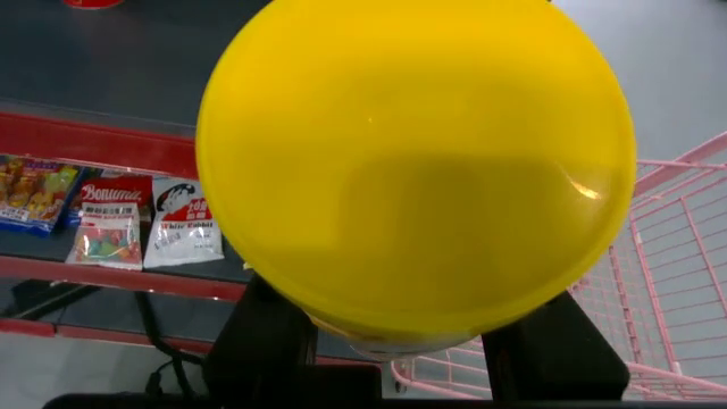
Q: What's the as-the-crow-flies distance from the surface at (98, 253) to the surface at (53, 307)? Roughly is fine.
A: Roughly 20 inches
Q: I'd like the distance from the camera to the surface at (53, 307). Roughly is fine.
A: Roughly 39 inches
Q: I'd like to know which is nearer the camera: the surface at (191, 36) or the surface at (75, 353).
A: The surface at (191, 36)
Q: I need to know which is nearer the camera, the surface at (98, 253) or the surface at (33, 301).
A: The surface at (98, 253)
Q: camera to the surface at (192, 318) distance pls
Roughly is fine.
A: Roughly 41 inches
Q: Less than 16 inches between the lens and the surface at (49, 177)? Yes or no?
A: No
